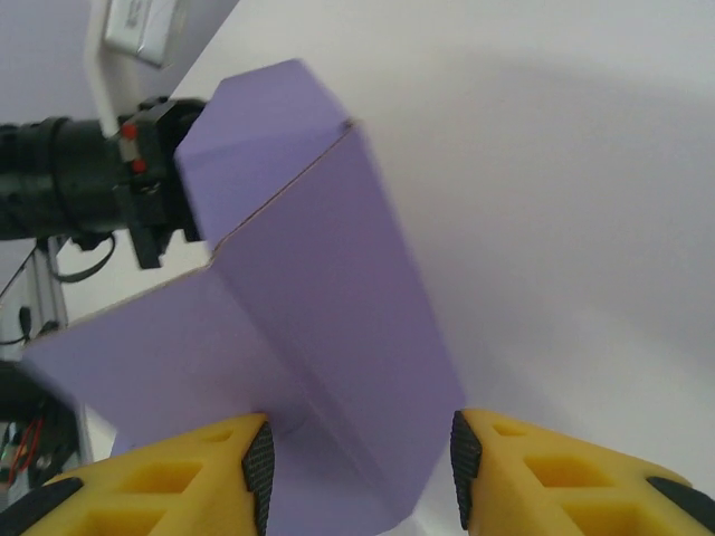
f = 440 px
Prompt: Compute the norm of the vector from the spot at pixel <428, 204> to the spot at pixel <332, 312>. [cm] Format: JSON
Response: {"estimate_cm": 19.7}

Prompt: Tell me the distance between the camera and the spot at pixel <663, 424>. [cm] Format: JSON
Response: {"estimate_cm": 17.2}

Prompt: What is the distance between the camera and the spot at pixel <36, 380> in cm? Format: JSON
Response: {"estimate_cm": 46.1}

Prompt: Let me know whether the spot at pixel <658, 346> is farther from the camera than 9 cm. Format: JSON
Response: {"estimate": true}

Prompt: What is the true 3D distance from the spot at pixel <663, 424> to the spot at pixel <36, 380> in cm? Format: JSON
Response: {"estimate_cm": 55.2}

